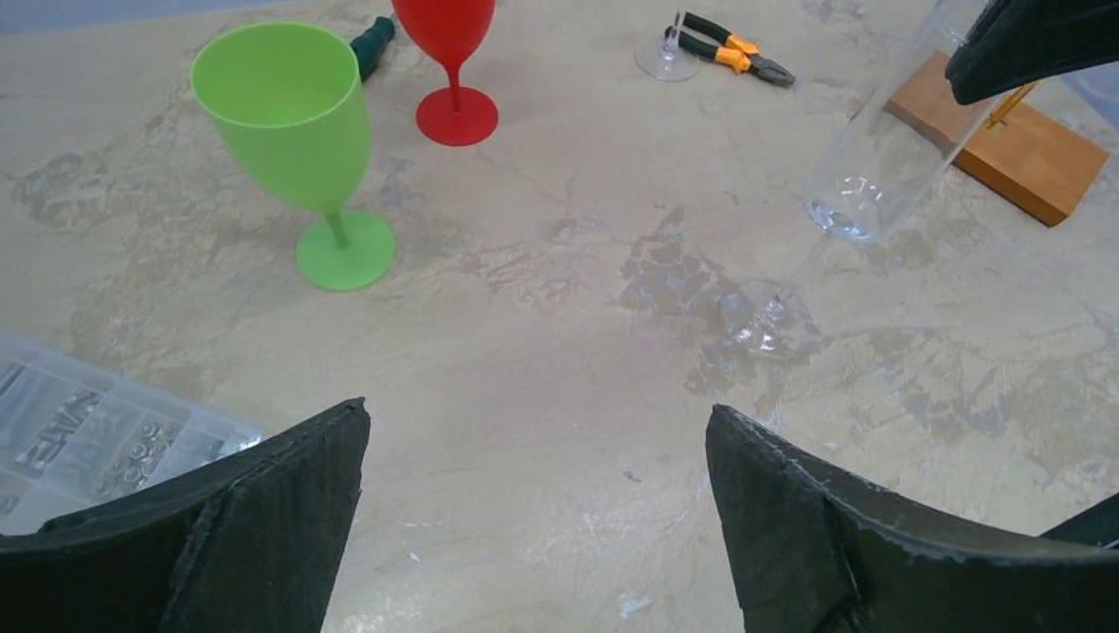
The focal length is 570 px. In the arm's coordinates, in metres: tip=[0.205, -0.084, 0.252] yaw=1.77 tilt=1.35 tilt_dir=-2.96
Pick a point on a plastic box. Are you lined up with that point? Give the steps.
Plastic box: at (103, 435)
Going straight down, the gripper lands at: (519, 543)
Offset right in the image ~ -0.246 m
Offset up in the image ~ 0.049 m
Image right, in the arm's axes = (cos(yaw), sin(yaw)) = (cos(1.77), sin(1.77)) = (-0.198, 0.980)
Image up, in the arm's axes = (-sin(yaw), cos(yaw)) = (-0.980, -0.198)
Move = offset right * image right + offset up * image up = -0.246 * (-0.198, 0.980) + 0.049 * (-0.980, -0.198) = (0.001, -0.251) m
Target = tip + move = (0.205, -0.084) + (0.001, -0.251) = (0.206, -0.335) m
Distance to move = sqrt(0.001**2 + (-0.251)**2) = 0.251 m
Lined up (within 0.02 m)? 0.251 >= 0.02, so no
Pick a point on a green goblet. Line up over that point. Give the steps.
Green goblet: at (273, 73)
Going straight down, the gripper lands at: (519, 543)
Offset right in the image ~ -0.158 m
Offset up in the image ~ 0.238 m
Image right, in the arm's axes = (cos(yaw), sin(yaw)) = (cos(1.77), sin(1.77)) = (-0.198, 0.980)
Image up, in the arm's axes = (-sin(yaw), cos(yaw)) = (-0.980, -0.198)
Move = offset right * image right + offset up * image up = -0.158 * (-0.198, 0.980) + 0.238 * (-0.980, -0.198) = (-0.202, -0.202) m
Target = tip + move = (0.205, -0.084) + (-0.202, -0.202) = (0.003, -0.286) m
Distance to move = sqrt((-0.202)**2 + (-0.202)**2) = 0.286 m
Already lined up (within 0.02 m)? 0.286 >= 0.02, so no
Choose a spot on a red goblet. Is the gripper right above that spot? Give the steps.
Red goblet: at (453, 121)
Going straight down, the gripper lands at: (519, 543)
Offset right in the image ~ -0.076 m
Offset up in the image ~ 0.356 m
Image right, in the arm's axes = (cos(yaw), sin(yaw)) = (cos(1.77), sin(1.77)) = (-0.198, 0.980)
Image up, in the arm's axes = (-sin(yaw), cos(yaw)) = (-0.980, -0.198)
Move = offset right * image right + offset up * image up = -0.076 * (-0.198, 0.980) + 0.356 * (-0.980, -0.198) = (-0.334, -0.145) m
Target = tip + move = (0.205, -0.084) + (-0.334, -0.145) = (-0.129, -0.229) m
Distance to move = sqrt((-0.334)**2 + (-0.145)**2) = 0.364 m
Lined up (within 0.02 m)? 0.364 >= 0.02, so no
